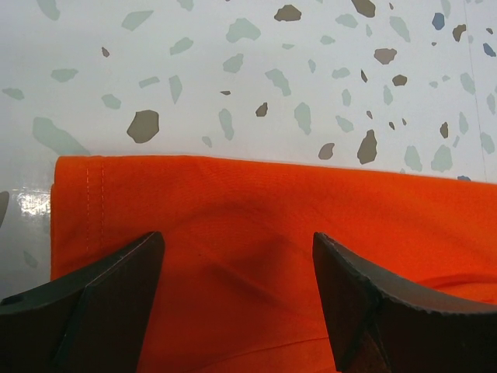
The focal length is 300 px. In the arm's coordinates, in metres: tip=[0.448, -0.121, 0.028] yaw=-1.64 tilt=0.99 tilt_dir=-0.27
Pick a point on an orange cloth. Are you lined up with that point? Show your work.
Orange cloth: pixel (237, 306)
Going straight down, the gripper lands at: (229, 237)
Error right in the picture ≈ 0.006 m
Error up in the picture ≈ -0.037 m
Picture right, in the arm's axes = (cos(yaw), sin(yaw)) = (cos(-1.64), sin(-1.64)) = (-0.069, -0.998)
Picture up, in the arm's axes = (-sin(yaw), cos(yaw)) = (0.998, -0.069)
Move = error right × picture right + error up × picture up = 0.006 × (-0.069, -0.998) + (-0.037) × (0.998, -0.069) = (-0.037, -0.003) m
New position = tip + move = (0.448, -0.121) + (-0.037, -0.003) = (0.411, -0.124) m
Distance to move = √((-0.037)² + (-0.003)²) = 0.037 m
Lined up (within 0.02 m)? 0.037 ≥ 0.02, so no
